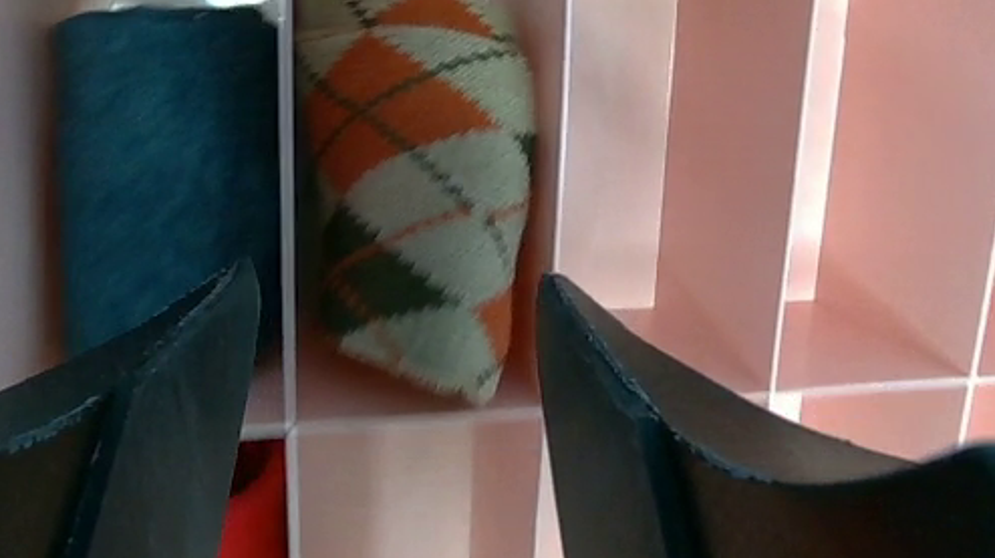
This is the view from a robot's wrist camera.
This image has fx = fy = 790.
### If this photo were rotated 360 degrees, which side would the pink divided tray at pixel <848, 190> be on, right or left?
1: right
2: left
1

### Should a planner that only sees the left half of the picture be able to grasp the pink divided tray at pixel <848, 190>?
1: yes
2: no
2

